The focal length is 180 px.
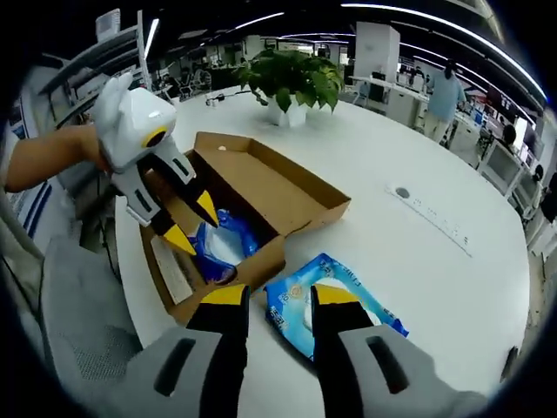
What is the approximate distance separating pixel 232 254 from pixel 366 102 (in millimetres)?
4533

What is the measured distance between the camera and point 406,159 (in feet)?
1.551

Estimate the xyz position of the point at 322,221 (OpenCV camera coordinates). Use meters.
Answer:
(0.061, 0.023, 0.256)

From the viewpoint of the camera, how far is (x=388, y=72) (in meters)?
3.316

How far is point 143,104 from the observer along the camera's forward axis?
101 mm

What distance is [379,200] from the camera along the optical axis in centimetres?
35.4

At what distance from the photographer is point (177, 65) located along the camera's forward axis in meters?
3.968

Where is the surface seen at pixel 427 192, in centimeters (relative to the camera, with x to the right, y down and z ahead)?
(39.2, -3.6, 36.9)

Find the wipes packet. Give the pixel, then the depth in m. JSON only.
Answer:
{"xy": [292, 302], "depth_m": 0.189}

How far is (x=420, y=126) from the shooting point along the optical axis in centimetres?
235.4

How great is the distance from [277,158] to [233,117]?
0.494 meters

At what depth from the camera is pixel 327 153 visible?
0.484 metres

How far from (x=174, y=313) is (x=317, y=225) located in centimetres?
21.2

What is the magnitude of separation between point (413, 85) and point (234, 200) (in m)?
5.486

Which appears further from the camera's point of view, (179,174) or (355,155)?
(355,155)

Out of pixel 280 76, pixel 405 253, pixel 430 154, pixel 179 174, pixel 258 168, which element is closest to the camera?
pixel 179 174

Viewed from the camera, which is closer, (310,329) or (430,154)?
(310,329)

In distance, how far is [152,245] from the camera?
0.216 m
